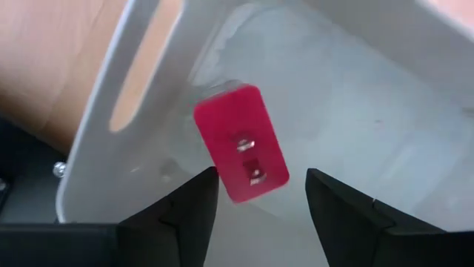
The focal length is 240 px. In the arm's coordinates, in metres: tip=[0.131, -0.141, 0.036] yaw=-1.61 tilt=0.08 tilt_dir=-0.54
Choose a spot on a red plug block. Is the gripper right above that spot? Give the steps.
Red plug block: at (241, 142)
Spot straight below the gripper: (261, 177)
Gap right in the image ≈ -0.010 m
Gap up in the image ≈ 0.019 m
Image right, in the arm's axes = (cos(yaw), sin(yaw)) = (cos(-1.61), sin(-1.61)) = (-0.039, -0.999)
Image up, in the arm's axes = (-sin(yaw), cos(yaw)) = (0.999, -0.039)
Move = gap right × image right + gap up × image up = -0.010 × (-0.039, -0.999) + 0.019 × (0.999, -0.039) = (0.019, 0.009) m
Target = tip + move = (0.131, -0.141) + (0.019, 0.009) = (0.150, -0.132) m
Distance to move = √(0.019² + 0.009²) = 0.021 m
Lined up (within 0.02 m)? 0.021 ≥ 0.02, so no
